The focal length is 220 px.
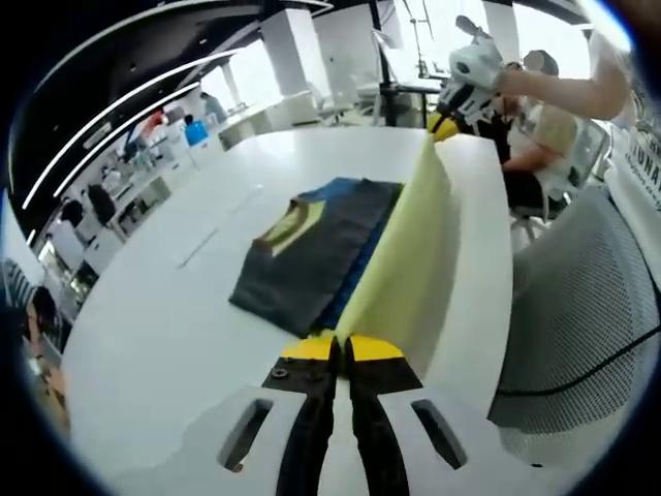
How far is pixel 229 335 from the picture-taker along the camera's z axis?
26.2 cm

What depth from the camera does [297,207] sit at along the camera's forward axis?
0.422 meters

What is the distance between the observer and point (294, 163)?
598 mm

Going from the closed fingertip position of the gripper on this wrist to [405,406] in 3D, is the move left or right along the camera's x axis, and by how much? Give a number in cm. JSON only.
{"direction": "right", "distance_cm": 2.3}

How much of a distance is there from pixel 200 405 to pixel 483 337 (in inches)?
14.40

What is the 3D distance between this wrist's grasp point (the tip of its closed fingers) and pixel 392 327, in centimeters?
5.5

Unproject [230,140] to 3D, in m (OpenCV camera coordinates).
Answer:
(-1.369, -1.311, 2.289)

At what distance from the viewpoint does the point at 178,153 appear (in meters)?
1.690

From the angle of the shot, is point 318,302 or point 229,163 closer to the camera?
point 318,302

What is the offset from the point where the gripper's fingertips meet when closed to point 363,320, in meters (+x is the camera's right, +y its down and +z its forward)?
(0.017, -0.003, 0.005)

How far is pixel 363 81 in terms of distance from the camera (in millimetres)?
2074

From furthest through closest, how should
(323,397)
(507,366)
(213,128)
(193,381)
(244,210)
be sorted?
(213,128)
(244,210)
(193,381)
(507,366)
(323,397)

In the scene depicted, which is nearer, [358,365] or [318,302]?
[358,365]

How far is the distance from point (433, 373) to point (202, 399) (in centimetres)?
29.0

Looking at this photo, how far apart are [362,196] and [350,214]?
4.9 centimetres

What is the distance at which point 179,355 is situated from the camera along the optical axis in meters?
0.244

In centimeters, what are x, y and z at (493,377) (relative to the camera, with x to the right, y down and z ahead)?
(16.1, 14.0, 15.5)

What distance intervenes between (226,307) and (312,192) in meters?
0.280

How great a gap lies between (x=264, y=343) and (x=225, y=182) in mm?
593

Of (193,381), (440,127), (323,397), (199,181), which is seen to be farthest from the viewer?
(199,181)

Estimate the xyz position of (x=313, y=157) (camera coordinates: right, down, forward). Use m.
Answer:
(-0.076, -0.252, 0.599)

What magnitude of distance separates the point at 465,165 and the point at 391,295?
432 mm

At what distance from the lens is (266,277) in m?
0.316

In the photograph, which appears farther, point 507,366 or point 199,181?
point 199,181

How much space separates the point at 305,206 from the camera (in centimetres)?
41.9

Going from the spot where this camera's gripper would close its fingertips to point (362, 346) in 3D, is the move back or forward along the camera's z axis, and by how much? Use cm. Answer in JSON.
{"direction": "back", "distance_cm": 2.5}

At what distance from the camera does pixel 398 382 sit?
0.067 m
